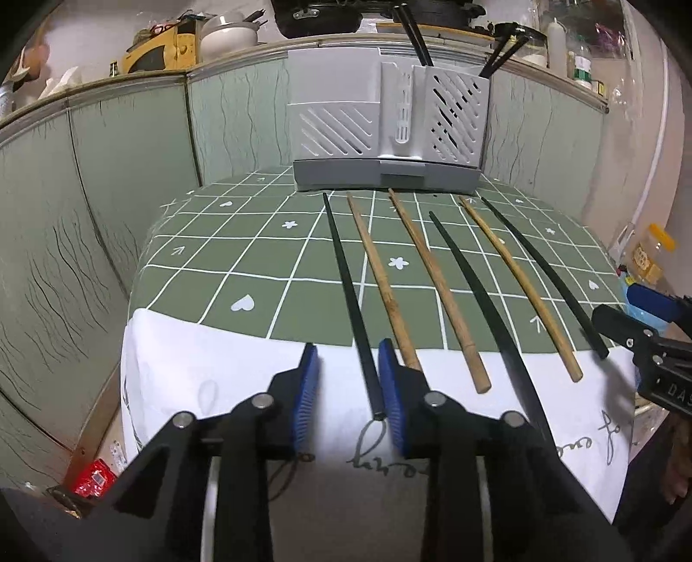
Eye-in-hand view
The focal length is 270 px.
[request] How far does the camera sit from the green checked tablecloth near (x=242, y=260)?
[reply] 19.4 centimetres
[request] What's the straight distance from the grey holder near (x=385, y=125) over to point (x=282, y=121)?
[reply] 51.8 centimetres
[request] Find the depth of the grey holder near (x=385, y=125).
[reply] 26.3 centimetres
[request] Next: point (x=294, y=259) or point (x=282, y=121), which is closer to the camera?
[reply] point (x=294, y=259)
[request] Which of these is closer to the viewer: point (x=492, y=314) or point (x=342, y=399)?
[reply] point (x=342, y=399)
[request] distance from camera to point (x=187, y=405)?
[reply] 9.9 centimetres
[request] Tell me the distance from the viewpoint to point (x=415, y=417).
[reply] 6.9 centimetres
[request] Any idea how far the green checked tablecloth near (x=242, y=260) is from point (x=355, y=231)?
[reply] 9.7 centimetres
